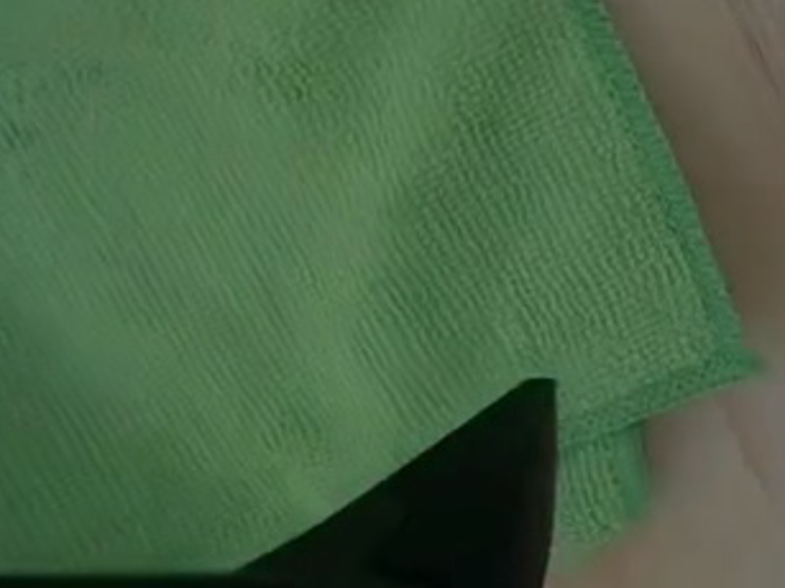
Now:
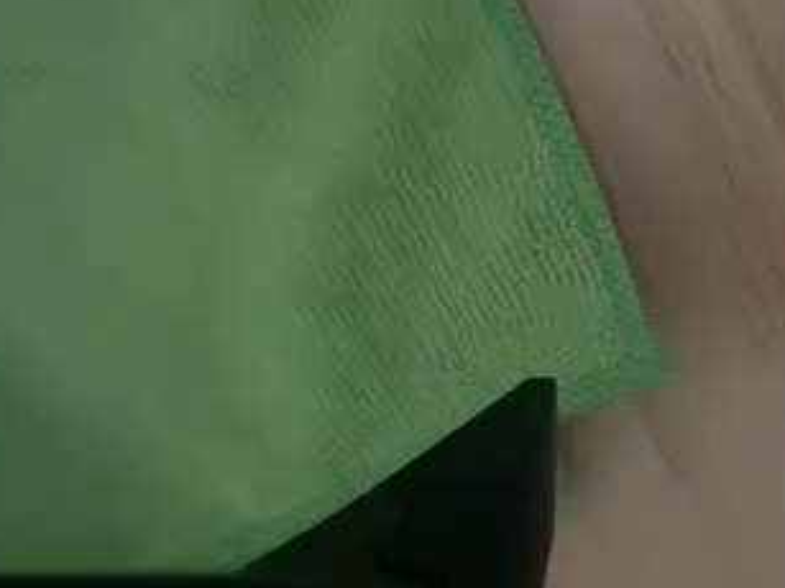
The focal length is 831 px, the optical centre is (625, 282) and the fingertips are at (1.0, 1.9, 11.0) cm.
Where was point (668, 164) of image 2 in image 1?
[754, 157]
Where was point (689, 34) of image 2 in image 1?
[775, 25]
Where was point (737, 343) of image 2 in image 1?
out of view
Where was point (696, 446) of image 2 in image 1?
[780, 443]
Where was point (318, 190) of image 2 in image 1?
[393, 189]
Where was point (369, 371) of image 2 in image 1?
[446, 372]
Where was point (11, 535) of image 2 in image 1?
[80, 541]
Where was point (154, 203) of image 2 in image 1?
[223, 205]
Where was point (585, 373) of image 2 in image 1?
[674, 371]
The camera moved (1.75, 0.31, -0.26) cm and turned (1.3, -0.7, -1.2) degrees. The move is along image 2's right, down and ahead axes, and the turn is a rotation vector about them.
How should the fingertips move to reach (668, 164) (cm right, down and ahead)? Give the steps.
Same point in image 1: (754, 157)
Lens distortion: small
Without the rotation = (754, 157) rotated by (-1.3, 0.7, 1.2) degrees = (766, 179)
Disparity in x = 766 - 668 = 98 px
Pixels from centre = 766 - 625 = 141 px
Depth = (focal length * move right - pixels from centre * move ahead) / disparity = (831 * 1.75 - 141 * (-0.26)) / 98 = (1454.25 - (-36.66)) / 98 = 1490.91 / 98 = 15.2 cm
Right of the camera = (x - centre x) * depth / focal length = (668 - 625) * 15.2 / 831 = 0.8 cm
Down from the camera = (y - centre y) * depth / focal length = (164 - 282) * 15.2 / 831 = -2.2 cm
From the fingertips = (right, down, depth) - fingertips = (0.8, -2.2, 15.2) - (1.0, 1.9, 11.0) = (-0.2, -4.1, 4.2) cm
Is that point where the fingertips would close? no
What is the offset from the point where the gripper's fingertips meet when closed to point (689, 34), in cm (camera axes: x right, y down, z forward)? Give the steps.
Same point in image 1: (775, 25)
Lens distortion: small
Without the rotation = (775, 25) rotated by (-1.3, 0.7, 1.2) degrees = (790, 48)
Disparity in x = 790 - 689 = 101 px
Pixels from centre = 790 - 625 = 165 px
Depth = (focal length * move right - pixels from centre * move ahead) / disparity = (831 * 1.75 - 165 * (-0.26)) / 101 = (1454.25 - (-42.9)) / 101 = 1497.15 / 101 = 14.8 cm
Right of the camera = (x - centre x) * depth / focal length = (689 - 625) * 14.8 / 831 = 1.1 cm
Down from the camera = (y - centre y) * depth / focal length = (34 - 282) * 14.8 / 831 = -4.4 cm
From the fingertips = (right, down, depth) - fingertips = (1.1, -4.4, 14.8) - (1.0, 1.9, 11.0) = (0.1, -6.3, 3.8) cm
Is that point where the fingertips would close? no
